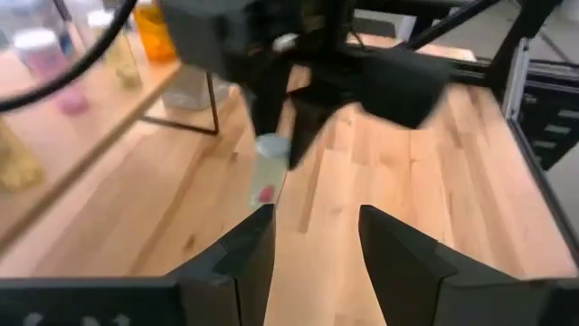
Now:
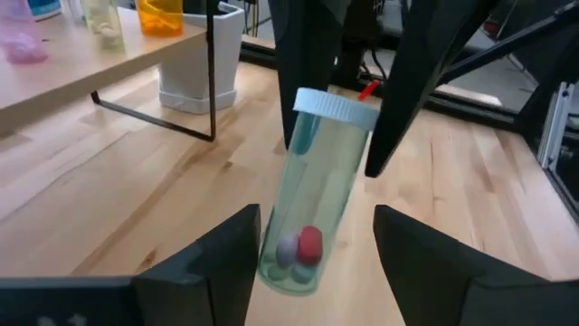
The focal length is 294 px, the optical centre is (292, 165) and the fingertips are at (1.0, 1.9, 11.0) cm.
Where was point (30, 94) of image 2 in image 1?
[88, 147]
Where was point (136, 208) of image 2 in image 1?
[168, 205]
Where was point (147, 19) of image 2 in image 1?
[151, 47]
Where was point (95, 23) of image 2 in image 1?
[117, 63]
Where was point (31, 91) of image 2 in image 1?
[87, 142]
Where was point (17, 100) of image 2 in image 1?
[81, 153]
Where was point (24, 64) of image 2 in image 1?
[76, 116]
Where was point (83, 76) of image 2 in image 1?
[118, 120]
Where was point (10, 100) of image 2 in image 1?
[76, 154]
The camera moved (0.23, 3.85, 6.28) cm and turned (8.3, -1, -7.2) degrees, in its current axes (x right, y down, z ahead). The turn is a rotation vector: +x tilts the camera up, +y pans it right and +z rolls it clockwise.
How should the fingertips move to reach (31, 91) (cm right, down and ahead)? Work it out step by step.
Same point in image 1: (87, 142)
Lens distortion: small
Without the rotation = (87, 142) rotated by (-8.3, 1, 7.2) degrees = (98, 160)
Disparity in y = 160 − 91 = 69 px
Pixels from centre = 160 − 165 = -5 px
Depth = (focal length × move down − pixels from centre × move ahead) ÷ disparity = (294 × 3.85 − (-5) × 6.28) ÷ 69 = (1131.9 − (-31.4)) ÷ 69 = 1163.3 ÷ 69 = 16.9 cm
Right of the camera ≈ -15.2 cm
Down from the camera ≈ -4.3 cm
Offset = (right, down, depth) − fingertips = (-15.2, -4.3, 16.9) − (1.0, 1.9, 11.0) = (-16.2, -6.2, 5.9) cm
Between the fingers? no
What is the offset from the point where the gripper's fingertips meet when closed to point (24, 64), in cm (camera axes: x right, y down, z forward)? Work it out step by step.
Same point in image 1: (76, 116)
Lens distortion: small
Without the rotation = (76, 116) rotated by (-8.3, 1, 7.2) degrees = (93, 134)
Disparity in y = 134 − 64 = 70 px
Pixels from centre = 134 − 165 = -31 px
Depth = (focal length × move down − pixels from centre × move ahead) ÷ disparity = (294 × 3.85 − (-31) × 6.28) ÷ 70 = (1131.9 − (-194.68)) ÷ 70 = 1326.58 ÷ 70 = 19.0 cm
Right of the camera ≈ -17.5 cm
Down from the camera ≈ -6.6 cm
Offset = (right, down, depth) − fingertips = (-17.5, -6.6, 19.0) − (1.0, 1.9, 11.0) = (-18.5, -8.5, 8.0) cm
Between the fingers? no
